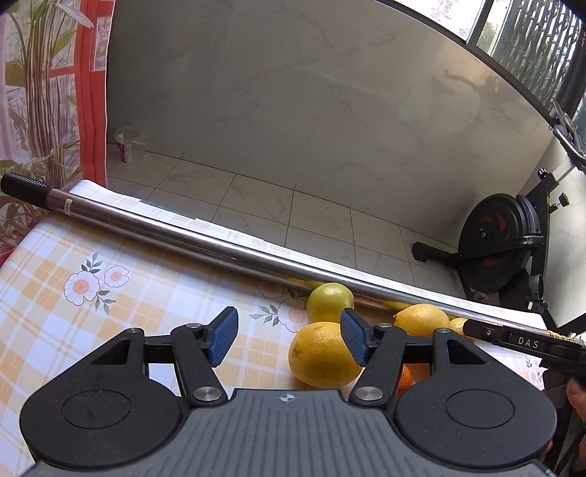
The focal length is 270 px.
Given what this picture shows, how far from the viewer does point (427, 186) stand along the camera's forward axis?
122.0 centimetres

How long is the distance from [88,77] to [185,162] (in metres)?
0.827

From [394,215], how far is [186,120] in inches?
45.07

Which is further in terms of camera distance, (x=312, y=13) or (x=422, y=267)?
(x=422, y=267)

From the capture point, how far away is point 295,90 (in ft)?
3.283

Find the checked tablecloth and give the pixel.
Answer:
[110, 331]

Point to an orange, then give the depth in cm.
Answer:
[406,377], 20.5 cm

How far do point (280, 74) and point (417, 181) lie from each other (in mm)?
806

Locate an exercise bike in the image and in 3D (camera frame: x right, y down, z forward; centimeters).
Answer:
(501,246), at (92.2, -0.7, 91.4)

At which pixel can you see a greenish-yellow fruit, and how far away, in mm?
(329,301), 233 mm

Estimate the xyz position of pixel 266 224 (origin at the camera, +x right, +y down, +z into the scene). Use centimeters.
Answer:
(-8.6, -9.3, 111.3)

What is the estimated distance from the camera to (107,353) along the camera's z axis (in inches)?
2.85

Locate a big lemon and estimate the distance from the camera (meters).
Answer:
(323,354), 0.186 meters

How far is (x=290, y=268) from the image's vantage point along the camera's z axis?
27.0 cm

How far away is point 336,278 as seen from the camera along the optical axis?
277 mm

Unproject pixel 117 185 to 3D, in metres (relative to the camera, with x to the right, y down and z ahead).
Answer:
(-0.741, -0.273, 1.011)

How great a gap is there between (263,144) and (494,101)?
3.715ft

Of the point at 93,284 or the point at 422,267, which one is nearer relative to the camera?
the point at 93,284

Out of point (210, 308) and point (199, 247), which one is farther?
point (199, 247)

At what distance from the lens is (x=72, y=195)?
0.242 meters

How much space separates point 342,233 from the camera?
121.1 cm

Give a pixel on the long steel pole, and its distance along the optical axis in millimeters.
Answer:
[219,246], 263 millimeters

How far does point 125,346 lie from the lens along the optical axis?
0.267 feet
